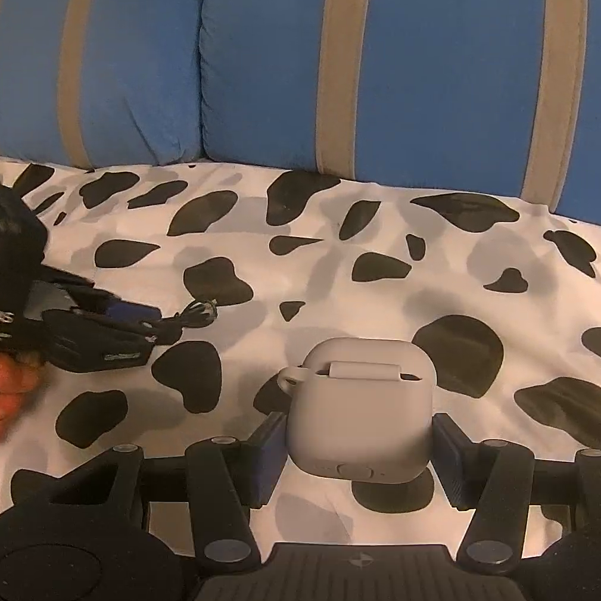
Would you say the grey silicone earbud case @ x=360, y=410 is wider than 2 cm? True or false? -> true
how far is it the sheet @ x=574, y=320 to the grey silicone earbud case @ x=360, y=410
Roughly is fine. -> Around 25 cm.
